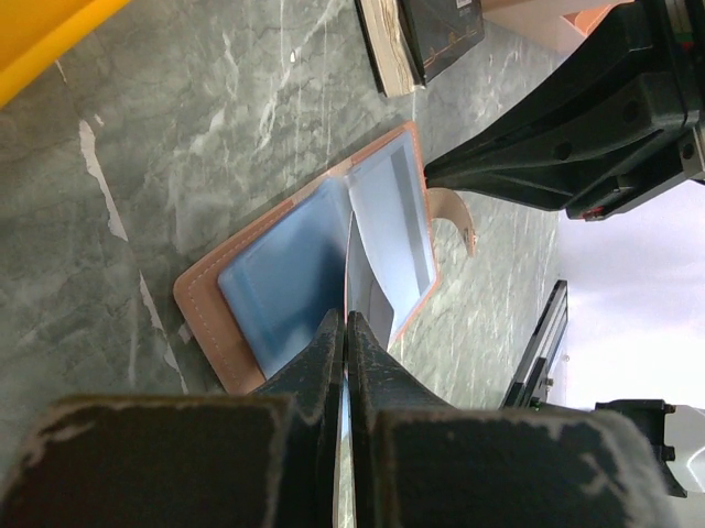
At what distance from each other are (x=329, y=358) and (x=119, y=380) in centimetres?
6.1

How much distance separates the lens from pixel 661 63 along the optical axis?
16.3 cm

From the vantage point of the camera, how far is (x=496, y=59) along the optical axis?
0.353 metres

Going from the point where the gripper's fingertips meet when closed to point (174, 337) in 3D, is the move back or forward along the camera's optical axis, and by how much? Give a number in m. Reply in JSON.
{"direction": "back", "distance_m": 0.019}

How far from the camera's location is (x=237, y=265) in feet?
0.452

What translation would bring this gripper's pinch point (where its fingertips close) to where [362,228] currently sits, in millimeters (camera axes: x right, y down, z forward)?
(4, -36, 48)

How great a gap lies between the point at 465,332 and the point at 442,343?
1.73 inches

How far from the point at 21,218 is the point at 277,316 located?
0.260 ft

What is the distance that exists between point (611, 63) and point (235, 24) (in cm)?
14.5

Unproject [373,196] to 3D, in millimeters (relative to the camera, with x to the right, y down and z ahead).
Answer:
(11, -33, 201)

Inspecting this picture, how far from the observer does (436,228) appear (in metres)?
0.277

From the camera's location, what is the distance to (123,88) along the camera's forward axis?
0.369 ft

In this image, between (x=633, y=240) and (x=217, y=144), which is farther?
(x=633, y=240)

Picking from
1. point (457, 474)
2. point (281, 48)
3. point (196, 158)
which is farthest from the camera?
point (281, 48)

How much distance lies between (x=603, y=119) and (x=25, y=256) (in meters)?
0.201

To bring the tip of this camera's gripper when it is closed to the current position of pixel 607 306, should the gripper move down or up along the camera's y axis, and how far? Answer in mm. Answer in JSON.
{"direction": "down", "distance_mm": 45}

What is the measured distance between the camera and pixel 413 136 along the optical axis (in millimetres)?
225

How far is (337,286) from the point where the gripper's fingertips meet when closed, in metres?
0.034

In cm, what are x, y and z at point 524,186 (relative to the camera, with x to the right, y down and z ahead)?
(9.7, -4.5, 23.9)

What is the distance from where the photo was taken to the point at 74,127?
10.4 centimetres

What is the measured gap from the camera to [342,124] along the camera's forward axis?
0.189m

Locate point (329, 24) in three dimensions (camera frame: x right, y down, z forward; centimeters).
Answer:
(-0.9, -10.1, 17.8)

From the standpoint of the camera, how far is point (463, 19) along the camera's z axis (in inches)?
10.26

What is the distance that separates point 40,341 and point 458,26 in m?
0.260

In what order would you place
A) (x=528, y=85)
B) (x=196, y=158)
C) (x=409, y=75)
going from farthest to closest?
1. (x=528, y=85)
2. (x=409, y=75)
3. (x=196, y=158)

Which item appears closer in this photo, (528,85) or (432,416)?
(432,416)

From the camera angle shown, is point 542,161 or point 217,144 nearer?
point 217,144
